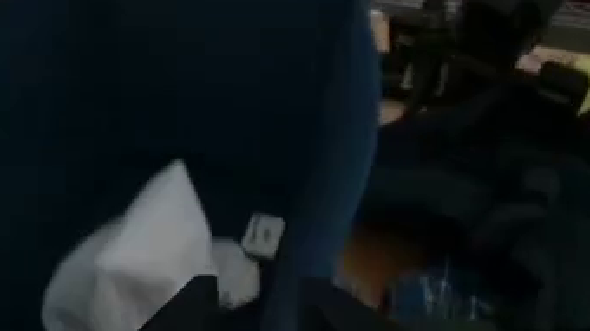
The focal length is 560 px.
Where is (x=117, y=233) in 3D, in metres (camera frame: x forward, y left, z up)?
(0.467, 0.154, -0.058)

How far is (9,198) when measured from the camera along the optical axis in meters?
0.446

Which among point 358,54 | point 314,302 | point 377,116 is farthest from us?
point 358,54

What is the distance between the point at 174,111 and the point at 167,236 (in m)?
0.148

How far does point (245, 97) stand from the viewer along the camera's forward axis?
1.736 feet

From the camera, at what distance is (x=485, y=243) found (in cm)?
48.7

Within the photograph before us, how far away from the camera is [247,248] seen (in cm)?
55.4

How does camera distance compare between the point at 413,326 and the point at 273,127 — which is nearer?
the point at 413,326

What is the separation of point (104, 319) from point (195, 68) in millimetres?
240

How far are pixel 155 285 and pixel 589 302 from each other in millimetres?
340

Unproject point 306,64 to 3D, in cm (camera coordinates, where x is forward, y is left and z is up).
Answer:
(49.4, -0.8, 8.5)

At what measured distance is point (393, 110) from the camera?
74.6 cm

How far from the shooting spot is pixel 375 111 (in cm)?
33.6

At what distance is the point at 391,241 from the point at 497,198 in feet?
0.370

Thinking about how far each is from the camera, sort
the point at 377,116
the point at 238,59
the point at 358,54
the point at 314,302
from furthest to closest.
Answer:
the point at 238,59 → the point at 358,54 → the point at 377,116 → the point at 314,302

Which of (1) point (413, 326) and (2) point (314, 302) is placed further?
(1) point (413, 326)

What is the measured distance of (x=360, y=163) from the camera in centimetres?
32.5

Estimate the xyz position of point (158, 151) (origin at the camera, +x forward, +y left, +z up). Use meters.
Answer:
(0.596, 0.148, 0.015)

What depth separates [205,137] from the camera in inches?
22.43

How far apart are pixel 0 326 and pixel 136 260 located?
141 mm

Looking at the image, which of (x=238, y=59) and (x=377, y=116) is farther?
(x=238, y=59)

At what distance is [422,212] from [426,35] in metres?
0.174

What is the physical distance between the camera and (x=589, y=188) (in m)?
0.531
